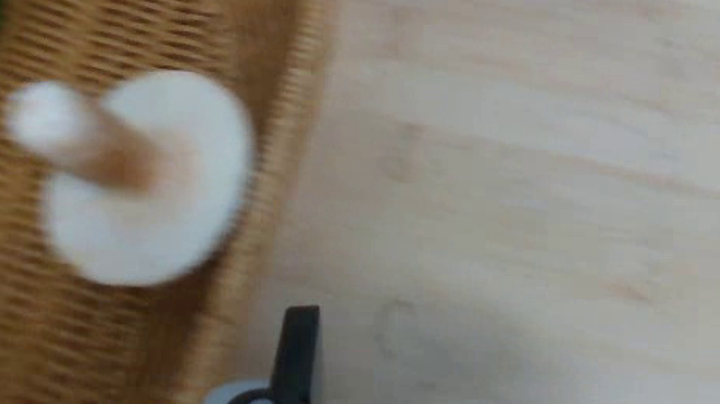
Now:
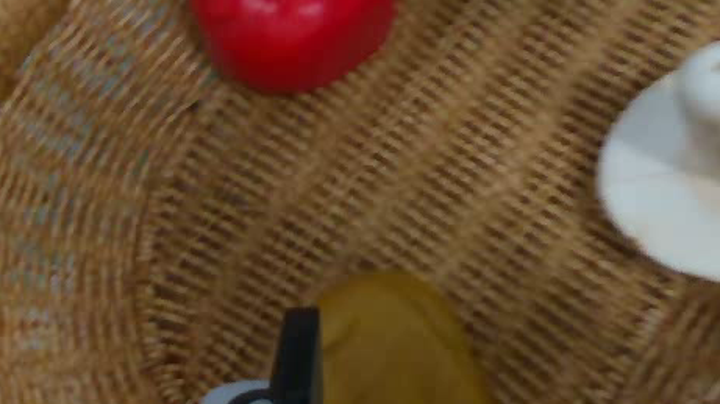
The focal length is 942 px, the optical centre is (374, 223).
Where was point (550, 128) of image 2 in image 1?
[24, 179]
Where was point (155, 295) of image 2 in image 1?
out of view
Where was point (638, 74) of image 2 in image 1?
hidden
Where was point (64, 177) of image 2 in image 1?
out of view
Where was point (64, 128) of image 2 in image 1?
out of view
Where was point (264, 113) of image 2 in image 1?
out of view
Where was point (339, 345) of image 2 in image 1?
out of view
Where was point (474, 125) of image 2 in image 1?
out of view
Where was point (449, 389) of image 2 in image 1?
out of view
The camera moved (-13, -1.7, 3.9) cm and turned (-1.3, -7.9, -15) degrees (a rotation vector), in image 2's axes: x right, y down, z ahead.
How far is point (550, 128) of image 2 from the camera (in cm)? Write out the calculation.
Same point in image 1: (24, 179)
Lens distortion: small
Corrected for the turn = (24, 179) rotated by (1.3, 7.9, 15) degrees = (188, 91)
Shift in x = 188 - 550 = -362 px
Pixels from centre = 188 - 374 = -186 px
Depth = (focal length * move right - pixels from centre * move ahead) / shift = (942 * (-13) - (-186) * 3.9) / (-362) = (-12246 - (-725.4)) / (-362) = -11520.6 / (-362) = 31.8 cm
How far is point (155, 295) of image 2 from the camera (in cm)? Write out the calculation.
Same point in image 1: out of view, so can't triangulate
Estimated depth ≈ 32.2 cm
